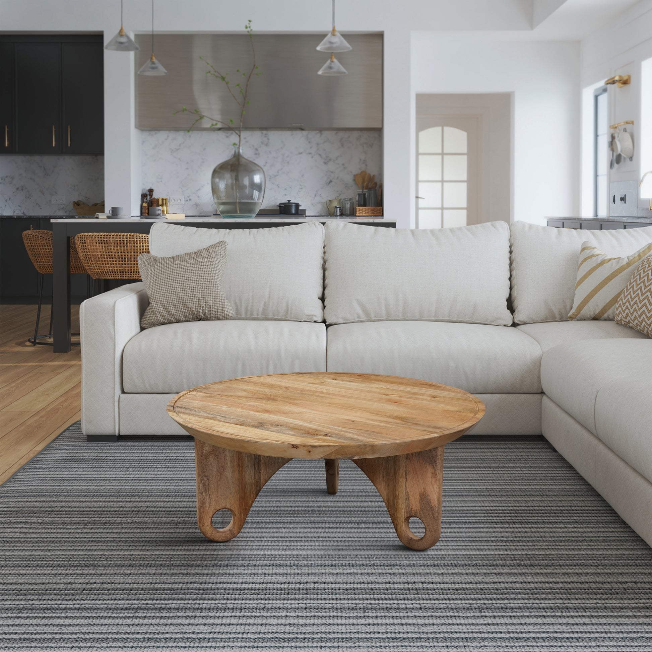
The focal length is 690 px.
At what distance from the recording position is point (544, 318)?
3.21 m

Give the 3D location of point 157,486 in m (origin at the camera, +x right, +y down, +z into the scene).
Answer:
(-0.56, 0.54, 2.32)

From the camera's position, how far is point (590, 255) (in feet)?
10.2

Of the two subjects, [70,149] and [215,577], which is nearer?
[215,577]

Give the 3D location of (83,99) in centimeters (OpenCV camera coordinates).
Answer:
(-245, -229, 701)

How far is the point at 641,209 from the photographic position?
5.83 metres

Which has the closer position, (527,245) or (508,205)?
(527,245)

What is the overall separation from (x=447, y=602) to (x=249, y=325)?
64.5 inches

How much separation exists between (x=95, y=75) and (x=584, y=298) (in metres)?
5.71

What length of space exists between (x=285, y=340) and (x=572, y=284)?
1.38m

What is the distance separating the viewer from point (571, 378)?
2350 mm

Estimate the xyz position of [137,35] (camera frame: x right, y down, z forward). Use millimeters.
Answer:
(-1793, -2761, 6598)

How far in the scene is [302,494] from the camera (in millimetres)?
2246

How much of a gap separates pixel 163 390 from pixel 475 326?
1.36m

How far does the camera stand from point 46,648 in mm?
1424

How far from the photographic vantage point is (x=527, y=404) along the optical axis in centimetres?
276

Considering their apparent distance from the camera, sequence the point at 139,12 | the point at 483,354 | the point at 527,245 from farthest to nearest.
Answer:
the point at 139,12 > the point at 527,245 > the point at 483,354

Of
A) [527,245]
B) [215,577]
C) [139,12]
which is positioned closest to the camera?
[215,577]

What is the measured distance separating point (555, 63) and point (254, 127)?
3.17 meters

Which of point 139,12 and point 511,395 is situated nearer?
point 511,395

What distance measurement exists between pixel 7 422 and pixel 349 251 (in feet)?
5.70

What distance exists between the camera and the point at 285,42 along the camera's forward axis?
664cm

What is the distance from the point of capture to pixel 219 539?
6.15 feet
